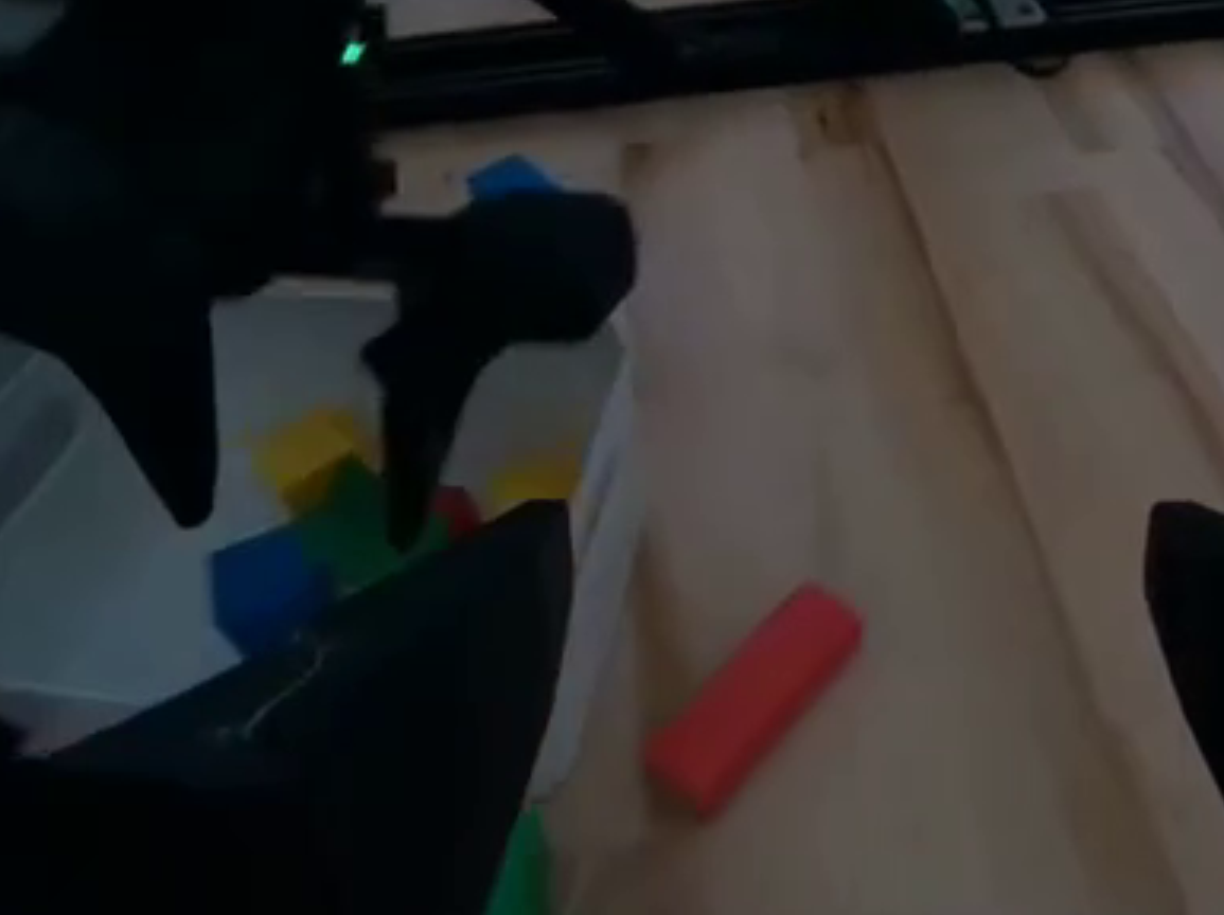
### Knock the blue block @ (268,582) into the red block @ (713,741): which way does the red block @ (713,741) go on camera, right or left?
right

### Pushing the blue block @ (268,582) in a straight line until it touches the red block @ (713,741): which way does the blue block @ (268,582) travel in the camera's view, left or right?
right

